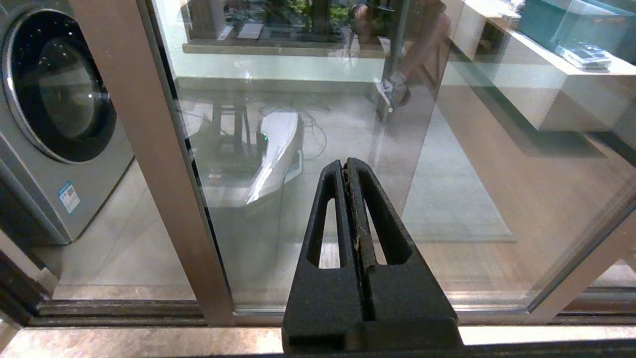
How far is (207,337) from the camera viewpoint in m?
0.974

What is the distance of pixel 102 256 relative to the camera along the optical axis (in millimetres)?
1098

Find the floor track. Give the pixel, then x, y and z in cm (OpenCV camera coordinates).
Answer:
(124,309), at (-60.6, 40.2, 99.3)

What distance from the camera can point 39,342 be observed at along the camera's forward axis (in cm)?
92.1

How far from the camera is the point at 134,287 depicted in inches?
41.87

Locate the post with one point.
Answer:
[149,149]

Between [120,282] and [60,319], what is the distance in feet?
0.591

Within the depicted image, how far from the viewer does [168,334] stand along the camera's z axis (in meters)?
0.973

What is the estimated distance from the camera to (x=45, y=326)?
0.964 metres

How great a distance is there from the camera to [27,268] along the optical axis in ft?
3.067

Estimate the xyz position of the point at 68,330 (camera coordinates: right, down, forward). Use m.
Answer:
(-0.747, 0.449, 0.946)

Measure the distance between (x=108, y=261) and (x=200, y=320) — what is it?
401 mm

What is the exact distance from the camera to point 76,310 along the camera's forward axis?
988 millimetres

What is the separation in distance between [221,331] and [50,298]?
0.552 m

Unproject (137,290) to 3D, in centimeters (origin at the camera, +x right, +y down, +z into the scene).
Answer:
(-60.2, 36.4, 105.5)
